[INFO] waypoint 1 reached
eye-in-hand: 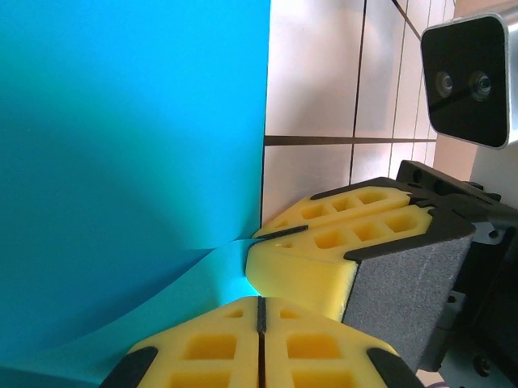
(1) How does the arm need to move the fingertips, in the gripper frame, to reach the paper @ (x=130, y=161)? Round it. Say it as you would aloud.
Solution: Three centimetres to the left, then five centimetres up, then zero centimetres forward
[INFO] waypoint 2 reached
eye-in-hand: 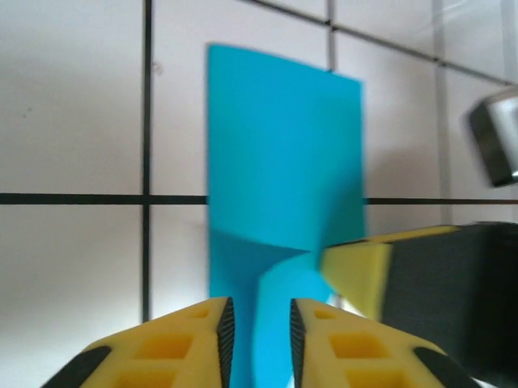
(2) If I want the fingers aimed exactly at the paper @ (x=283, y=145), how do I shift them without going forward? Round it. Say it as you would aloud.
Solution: One centimetre to the right, then two centimetres up
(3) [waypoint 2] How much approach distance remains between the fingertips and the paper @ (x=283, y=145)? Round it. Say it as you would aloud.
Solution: Nine centimetres
